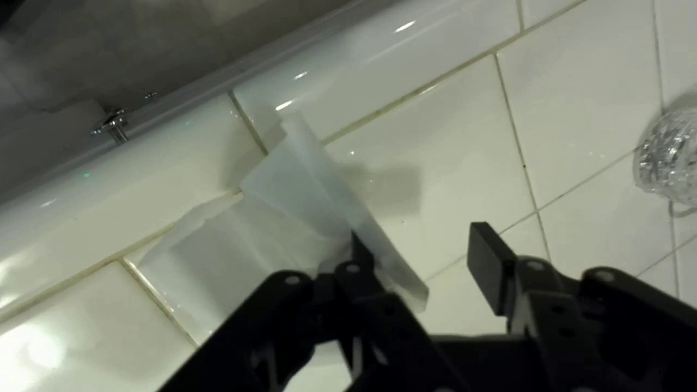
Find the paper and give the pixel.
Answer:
(304, 190)

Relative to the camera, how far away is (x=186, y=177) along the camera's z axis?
0.192m

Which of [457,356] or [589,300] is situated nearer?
[457,356]

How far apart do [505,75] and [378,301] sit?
0.585 feet

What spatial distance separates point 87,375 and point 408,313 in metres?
0.200

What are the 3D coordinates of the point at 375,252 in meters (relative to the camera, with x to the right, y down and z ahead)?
(0.009, 0.019, 0.144)

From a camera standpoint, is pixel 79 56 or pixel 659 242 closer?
pixel 659 242

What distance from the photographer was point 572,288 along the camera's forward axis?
0.120 m

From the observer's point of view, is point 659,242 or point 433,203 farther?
point 659,242

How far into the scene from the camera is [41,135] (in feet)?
2.044

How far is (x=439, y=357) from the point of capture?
0.078 metres

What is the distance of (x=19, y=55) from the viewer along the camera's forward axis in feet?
2.801

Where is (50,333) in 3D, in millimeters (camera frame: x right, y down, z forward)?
(-148, 66, 196)

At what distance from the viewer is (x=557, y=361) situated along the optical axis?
0.077 metres

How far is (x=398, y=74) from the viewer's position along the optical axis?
0.681 ft

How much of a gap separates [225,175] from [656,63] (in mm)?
278

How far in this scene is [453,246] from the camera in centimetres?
25.6

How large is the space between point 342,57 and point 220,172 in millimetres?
82
